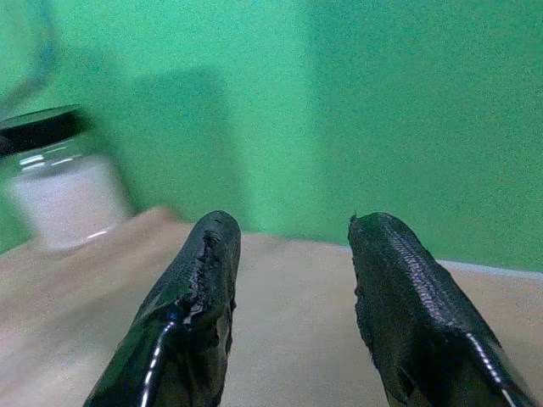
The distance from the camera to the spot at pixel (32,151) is 34.4cm.
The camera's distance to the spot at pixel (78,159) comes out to 37.8cm.
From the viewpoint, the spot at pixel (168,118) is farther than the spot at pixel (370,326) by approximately 28.5cm.
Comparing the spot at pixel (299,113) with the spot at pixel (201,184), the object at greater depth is the spot at pixel (201,184).
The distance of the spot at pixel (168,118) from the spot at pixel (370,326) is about 33.7cm.
